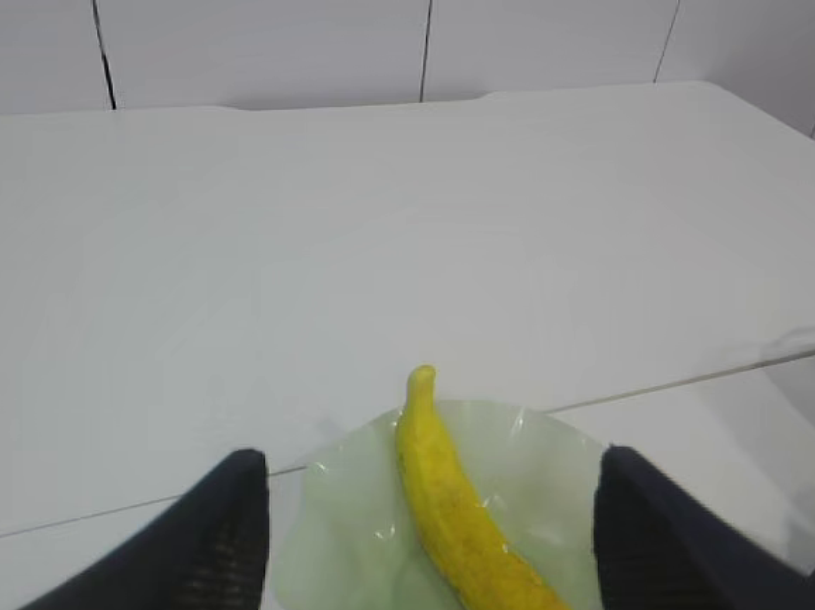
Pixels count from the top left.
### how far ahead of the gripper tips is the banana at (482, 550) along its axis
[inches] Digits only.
8

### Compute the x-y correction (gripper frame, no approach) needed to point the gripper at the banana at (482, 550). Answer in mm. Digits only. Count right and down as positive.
+31, +187

